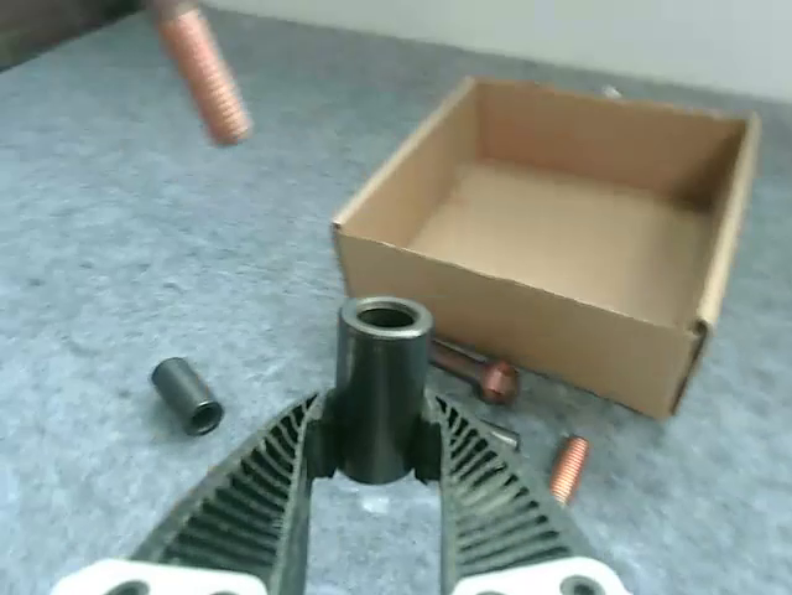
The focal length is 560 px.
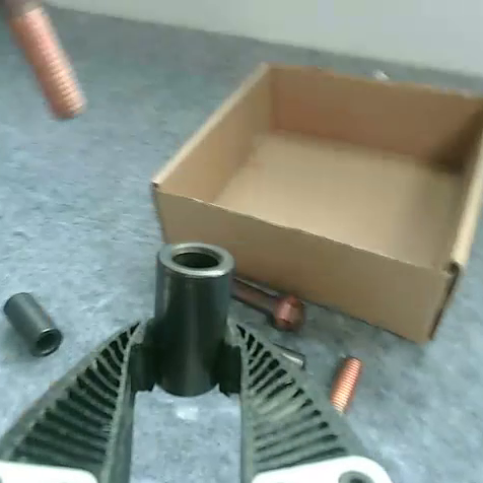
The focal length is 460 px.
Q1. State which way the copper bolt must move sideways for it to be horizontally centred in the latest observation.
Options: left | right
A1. left

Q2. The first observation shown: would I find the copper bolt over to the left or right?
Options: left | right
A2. right

